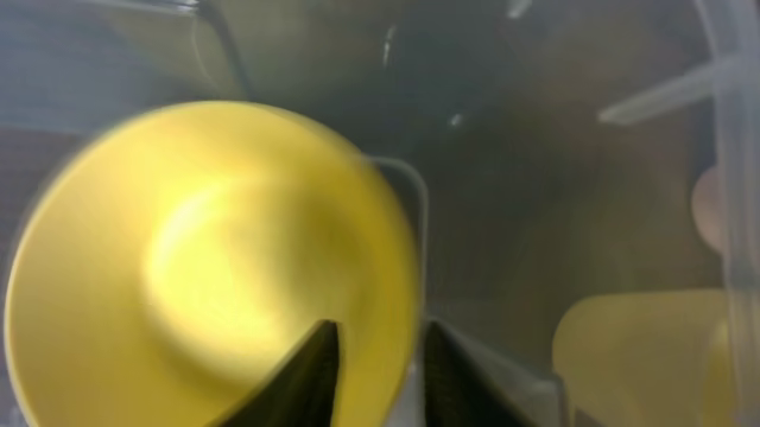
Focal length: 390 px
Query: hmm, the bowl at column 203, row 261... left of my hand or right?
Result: Left.
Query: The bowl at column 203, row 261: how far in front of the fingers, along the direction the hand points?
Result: About 3.8 cm.
